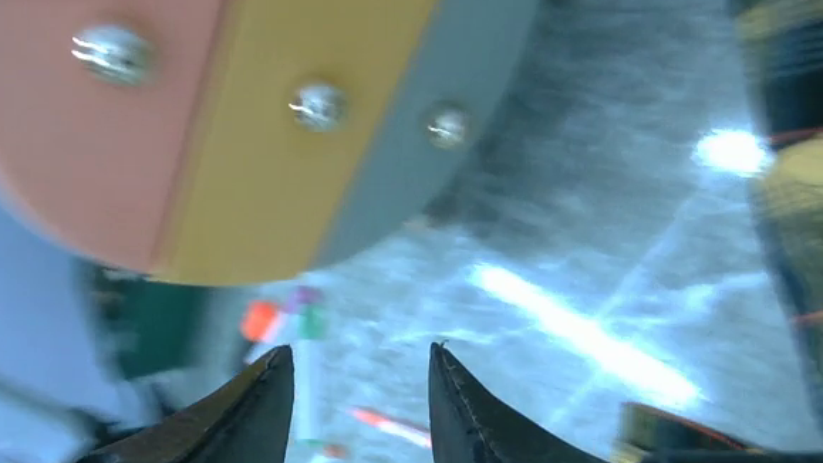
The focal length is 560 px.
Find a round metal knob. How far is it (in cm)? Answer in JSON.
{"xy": [114, 53], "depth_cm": 18.0}
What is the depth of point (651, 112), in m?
0.254
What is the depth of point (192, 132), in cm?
21.8
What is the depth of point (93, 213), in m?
0.223
